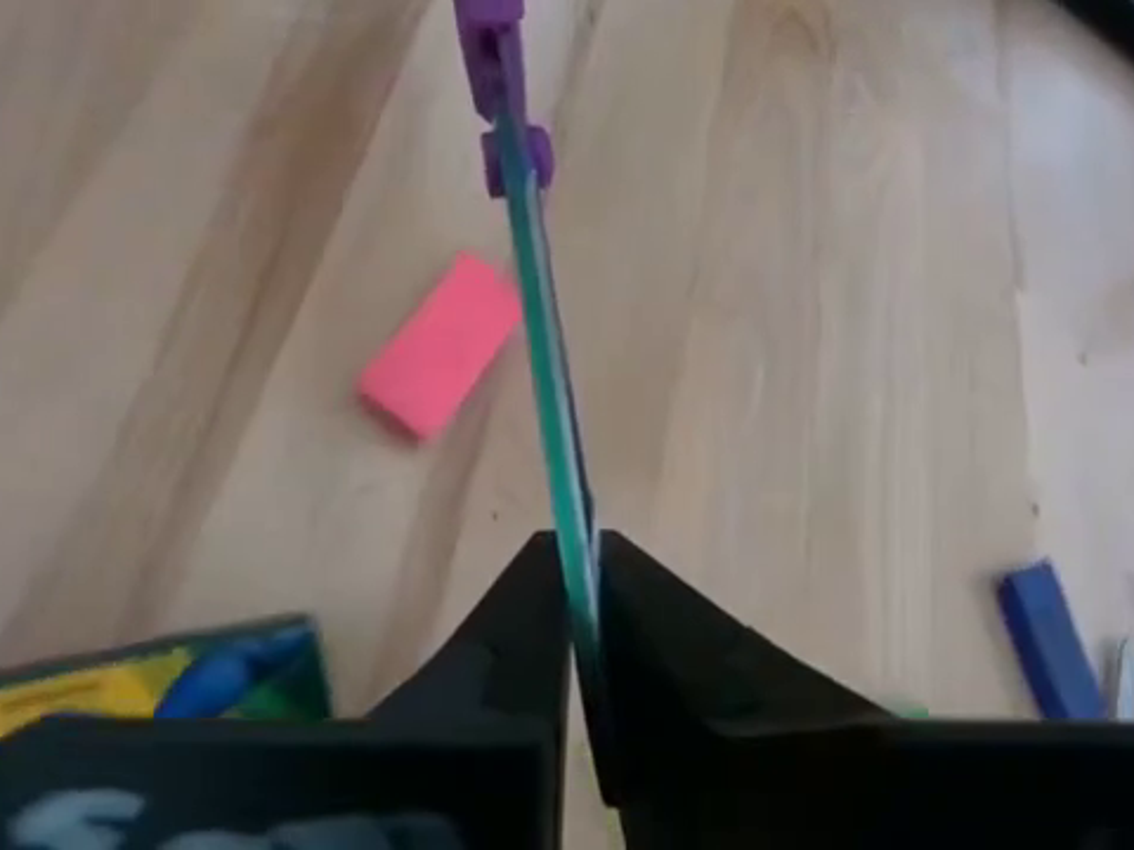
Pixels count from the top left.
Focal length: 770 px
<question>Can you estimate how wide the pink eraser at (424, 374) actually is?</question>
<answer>0.019 metres</answer>
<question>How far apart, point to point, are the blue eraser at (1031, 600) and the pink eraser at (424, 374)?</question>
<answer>0.191 metres</answer>
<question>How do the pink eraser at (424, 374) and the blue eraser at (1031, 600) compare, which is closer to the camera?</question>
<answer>the pink eraser</answer>
